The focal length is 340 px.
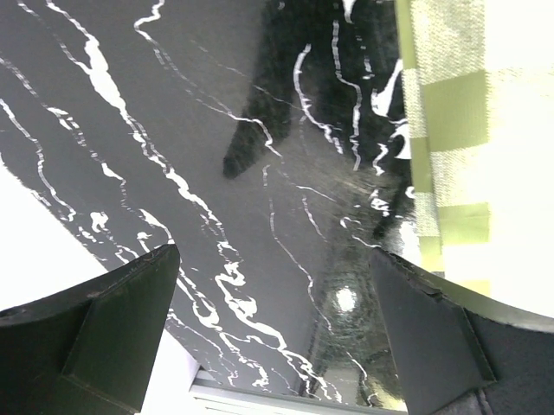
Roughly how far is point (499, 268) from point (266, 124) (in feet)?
0.38

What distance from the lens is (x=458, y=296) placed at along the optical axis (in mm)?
91

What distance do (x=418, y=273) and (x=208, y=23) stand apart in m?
0.11

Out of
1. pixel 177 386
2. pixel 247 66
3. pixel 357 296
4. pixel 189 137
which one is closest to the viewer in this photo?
pixel 247 66

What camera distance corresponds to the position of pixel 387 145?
0.401ft

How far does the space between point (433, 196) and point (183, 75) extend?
10.6cm

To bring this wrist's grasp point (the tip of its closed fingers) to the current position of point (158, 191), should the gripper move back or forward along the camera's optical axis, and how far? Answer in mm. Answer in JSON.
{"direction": "forward", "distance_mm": 25}

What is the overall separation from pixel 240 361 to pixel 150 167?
205 mm

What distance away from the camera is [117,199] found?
189mm

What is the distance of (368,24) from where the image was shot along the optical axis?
0.10 meters

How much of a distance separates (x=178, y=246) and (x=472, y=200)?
0.512 feet

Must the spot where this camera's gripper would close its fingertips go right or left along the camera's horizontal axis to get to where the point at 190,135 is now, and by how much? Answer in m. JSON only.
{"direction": "left", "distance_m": 0.035}

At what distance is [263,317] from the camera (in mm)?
231

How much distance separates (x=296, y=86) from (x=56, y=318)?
96mm

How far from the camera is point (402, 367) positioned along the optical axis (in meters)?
0.11

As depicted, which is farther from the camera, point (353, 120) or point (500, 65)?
point (353, 120)

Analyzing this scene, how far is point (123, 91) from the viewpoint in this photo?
0.455 feet

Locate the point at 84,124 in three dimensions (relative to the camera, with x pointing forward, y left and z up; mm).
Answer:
(157, 91, 41)

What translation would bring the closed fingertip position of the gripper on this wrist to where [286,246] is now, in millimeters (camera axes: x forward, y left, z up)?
(26, -6, 1)

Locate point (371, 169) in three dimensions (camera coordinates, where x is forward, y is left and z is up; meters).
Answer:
(0.130, -0.036, 0.016)

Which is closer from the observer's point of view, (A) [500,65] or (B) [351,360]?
(A) [500,65]

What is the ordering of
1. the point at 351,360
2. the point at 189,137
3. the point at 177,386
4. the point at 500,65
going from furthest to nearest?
the point at 177,386
the point at 351,360
the point at 189,137
the point at 500,65

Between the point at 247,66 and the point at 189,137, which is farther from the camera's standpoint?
the point at 189,137

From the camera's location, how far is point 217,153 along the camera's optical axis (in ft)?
0.48

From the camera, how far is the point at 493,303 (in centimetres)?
8.5

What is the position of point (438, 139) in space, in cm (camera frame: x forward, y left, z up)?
(11.4, -5.4, 2.4)

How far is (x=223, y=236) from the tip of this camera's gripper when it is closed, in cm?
4.5
